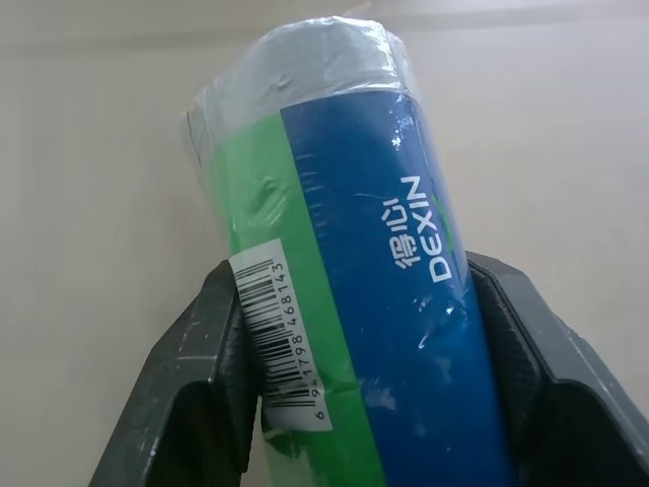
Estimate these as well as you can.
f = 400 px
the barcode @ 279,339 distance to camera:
7 cm
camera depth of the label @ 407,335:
6 cm
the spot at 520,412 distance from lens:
6 cm
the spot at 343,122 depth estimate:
7 cm
